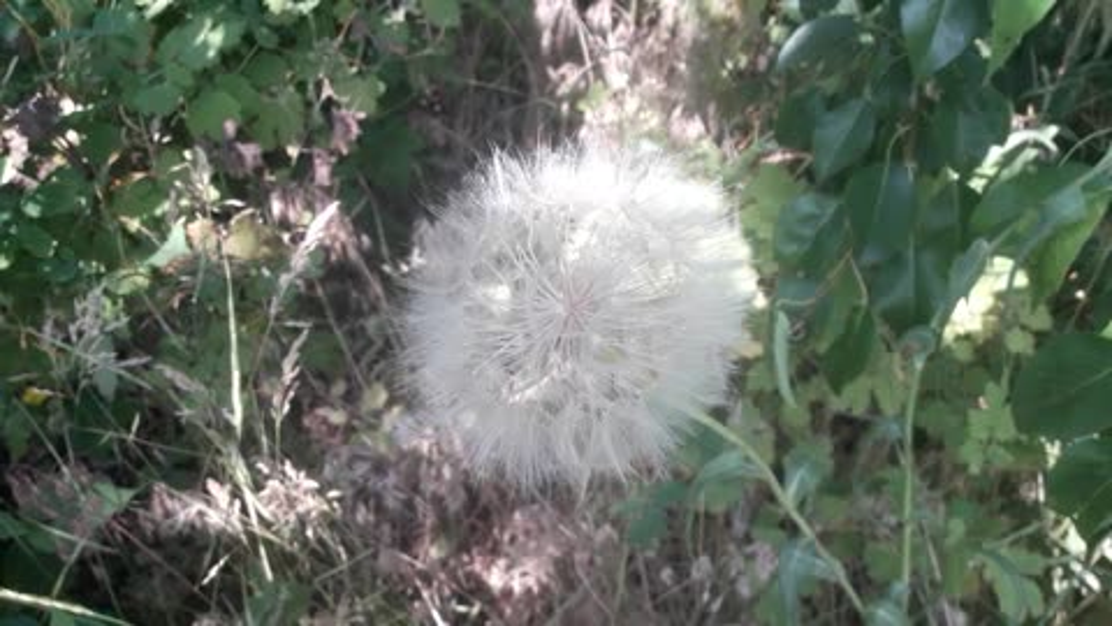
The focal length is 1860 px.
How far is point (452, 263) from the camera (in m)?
0.698
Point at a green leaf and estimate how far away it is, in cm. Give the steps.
Pixel: (1027, 198)
Edge pixels: (969, 223), (1087, 172)
Size in pixels = √((1087 − 969)² + (223 − 172)²) = 129 px
Actual size ≈ 4.1 cm
Distance from the camera = focal length × actual size / size in pixels = 1860 × 4.1 / 129 = 59.1 cm
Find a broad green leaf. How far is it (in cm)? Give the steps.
Pixel: (1064, 244)
Edge pixels: (1032, 297), (1096, 198)
Size in pixels = √((1096 − 1032)² + (297 − 198)²) = 118 px
Actual size ≈ 3.7 cm
Distance from the camera = focal length × actual size / size in pixels = 1860 × 3.7 / 118 = 58.3 cm
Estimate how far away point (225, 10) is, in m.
0.785
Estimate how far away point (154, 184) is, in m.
0.801
